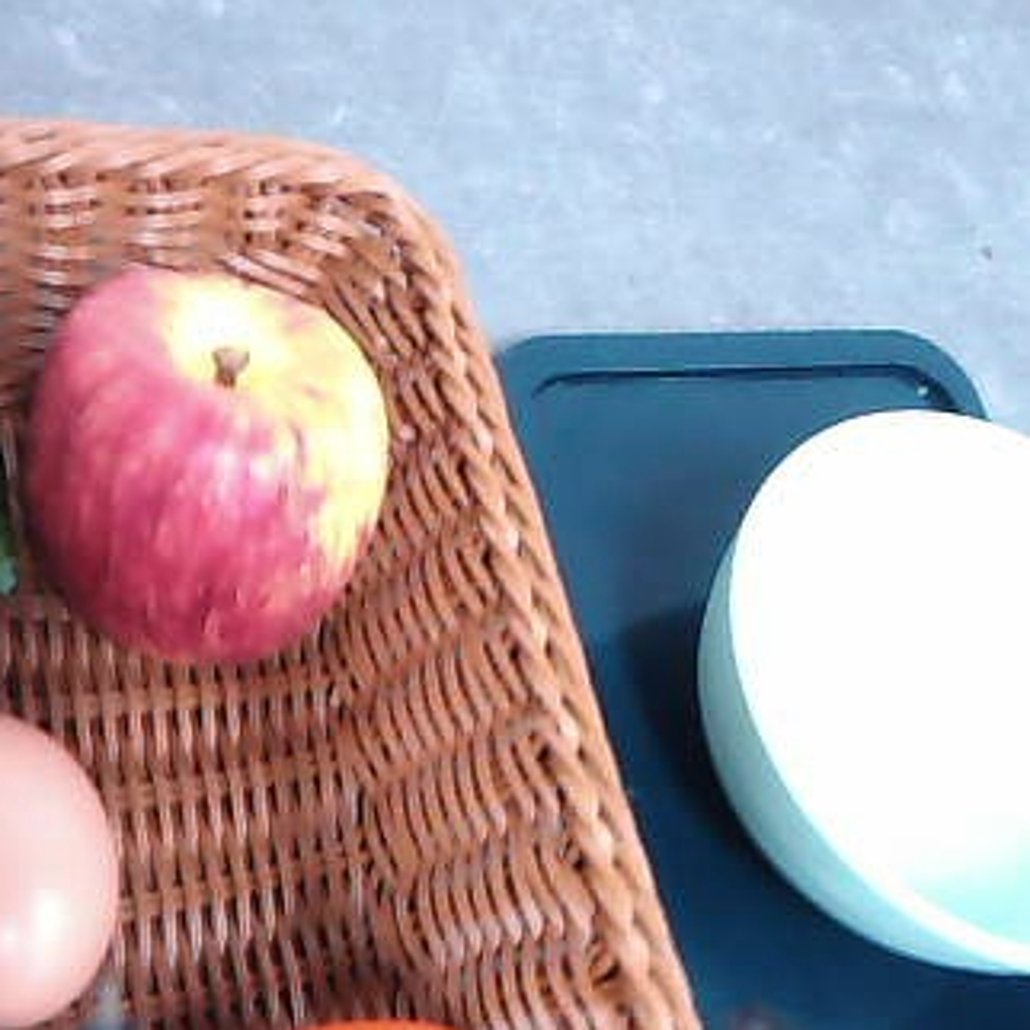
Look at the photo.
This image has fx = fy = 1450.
(1) In this image, is the red-yellow apple at <206, 462> narrower than 0.1m?
Solution: Yep
